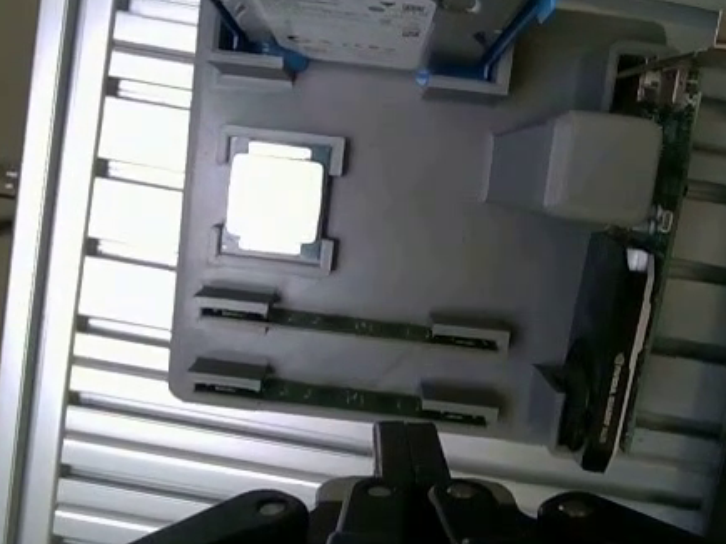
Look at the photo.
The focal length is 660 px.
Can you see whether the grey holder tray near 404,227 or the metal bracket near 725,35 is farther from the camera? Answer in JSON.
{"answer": "grey holder tray"}
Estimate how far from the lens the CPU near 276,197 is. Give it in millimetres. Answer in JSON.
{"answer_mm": 298}
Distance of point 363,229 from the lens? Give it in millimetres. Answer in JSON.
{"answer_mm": 313}
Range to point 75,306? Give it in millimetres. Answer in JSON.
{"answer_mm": 330}
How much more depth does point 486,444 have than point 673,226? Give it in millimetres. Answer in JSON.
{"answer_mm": 103}
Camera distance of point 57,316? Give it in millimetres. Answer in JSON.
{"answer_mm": 330}
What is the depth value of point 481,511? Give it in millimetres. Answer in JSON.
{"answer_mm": 104}
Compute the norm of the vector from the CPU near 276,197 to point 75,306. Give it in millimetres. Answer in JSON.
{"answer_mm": 122}
